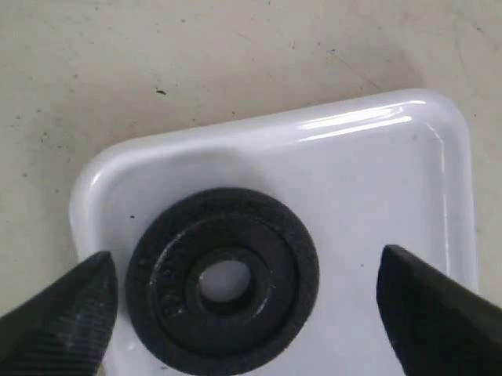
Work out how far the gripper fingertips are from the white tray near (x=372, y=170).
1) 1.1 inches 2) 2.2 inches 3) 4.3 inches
3
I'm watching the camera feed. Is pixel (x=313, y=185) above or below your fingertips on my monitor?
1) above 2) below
1
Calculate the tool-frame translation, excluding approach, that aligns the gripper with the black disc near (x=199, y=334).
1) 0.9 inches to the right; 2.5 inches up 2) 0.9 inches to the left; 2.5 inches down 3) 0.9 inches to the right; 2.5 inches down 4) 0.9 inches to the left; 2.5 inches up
2
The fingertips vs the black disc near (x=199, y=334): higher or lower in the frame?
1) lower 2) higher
2
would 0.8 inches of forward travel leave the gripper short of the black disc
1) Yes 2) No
1
